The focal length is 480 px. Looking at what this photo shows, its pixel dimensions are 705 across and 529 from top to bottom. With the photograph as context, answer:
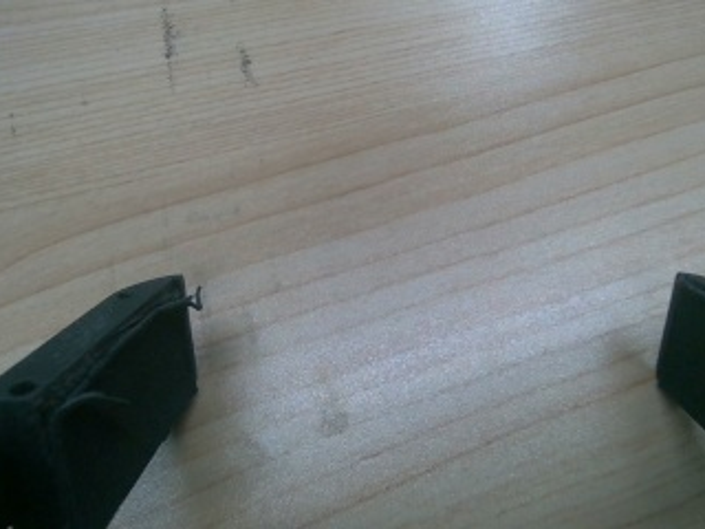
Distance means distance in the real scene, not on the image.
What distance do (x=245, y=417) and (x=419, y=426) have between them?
0.04m

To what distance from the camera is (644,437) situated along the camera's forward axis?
9.1 centimetres

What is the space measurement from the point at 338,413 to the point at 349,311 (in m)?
0.02

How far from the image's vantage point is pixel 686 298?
0.08 m

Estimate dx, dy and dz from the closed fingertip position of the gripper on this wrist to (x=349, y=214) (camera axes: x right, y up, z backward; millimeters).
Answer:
(-16, 19, -2)

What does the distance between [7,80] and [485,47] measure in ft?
0.45

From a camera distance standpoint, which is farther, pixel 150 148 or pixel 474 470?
pixel 150 148

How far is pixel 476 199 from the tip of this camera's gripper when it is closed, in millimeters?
28

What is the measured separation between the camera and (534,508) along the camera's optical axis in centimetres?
8.7

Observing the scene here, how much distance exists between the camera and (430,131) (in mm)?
125

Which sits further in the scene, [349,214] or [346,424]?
[349,214]

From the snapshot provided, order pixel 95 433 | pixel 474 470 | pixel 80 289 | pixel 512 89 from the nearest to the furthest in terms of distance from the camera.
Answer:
pixel 95 433, pixel 474 470, pixel 80 289, pixel 512 89

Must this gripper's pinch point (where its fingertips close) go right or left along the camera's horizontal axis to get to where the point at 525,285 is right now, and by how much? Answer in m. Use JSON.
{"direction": "right", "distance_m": 0.024}

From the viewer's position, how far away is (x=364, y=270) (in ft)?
0.36

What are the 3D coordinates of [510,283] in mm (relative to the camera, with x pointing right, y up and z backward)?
(36, -4, -106)

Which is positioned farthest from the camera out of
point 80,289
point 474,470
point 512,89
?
point 512,89

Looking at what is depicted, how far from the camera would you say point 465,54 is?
5.41 inches

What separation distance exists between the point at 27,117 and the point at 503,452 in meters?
0.15

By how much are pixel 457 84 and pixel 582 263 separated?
0.06 meters

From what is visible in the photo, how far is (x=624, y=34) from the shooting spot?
0.454 ft

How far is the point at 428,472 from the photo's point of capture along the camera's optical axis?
9.0cm

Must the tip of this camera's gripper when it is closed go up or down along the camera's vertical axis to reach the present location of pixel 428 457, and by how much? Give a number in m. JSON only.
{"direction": "down", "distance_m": 0.030}

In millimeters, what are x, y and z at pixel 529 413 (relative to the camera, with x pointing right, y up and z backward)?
(36, -30, -94)

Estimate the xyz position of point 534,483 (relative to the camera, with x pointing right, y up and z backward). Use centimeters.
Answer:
(3.4, -4.1, -8.8)

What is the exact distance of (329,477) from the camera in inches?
3.56

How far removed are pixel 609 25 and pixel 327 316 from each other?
12.3 centimetres

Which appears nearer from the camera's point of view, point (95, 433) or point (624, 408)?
point (95, 433)
